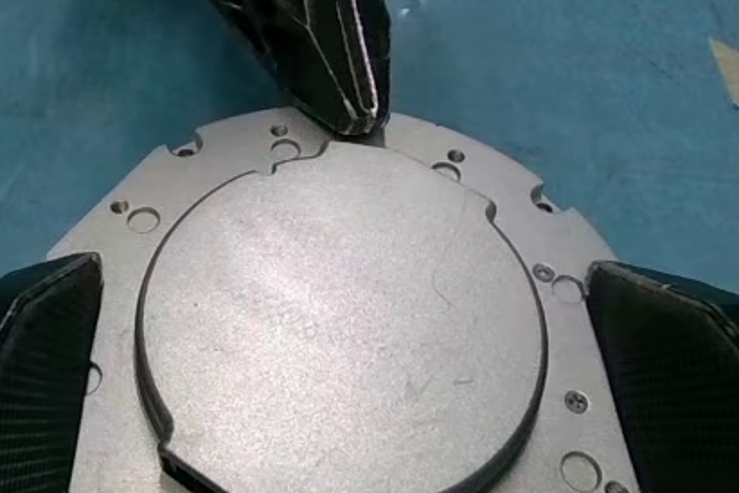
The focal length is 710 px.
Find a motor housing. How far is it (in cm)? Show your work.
Pixel: (349, 367)
Endpoints: (98, 372), (605, 370)
Size in pixels = sqrt((605 - 98)^2 + (372 - 370)^2) = 507 px
True size: about 6.7 cm
Depth = focal length * true size / size in pixels = 710 * 6.7 / 507 = 9.4 cm
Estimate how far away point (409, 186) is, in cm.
10.6
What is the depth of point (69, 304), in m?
0.09
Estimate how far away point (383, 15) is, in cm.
12.6
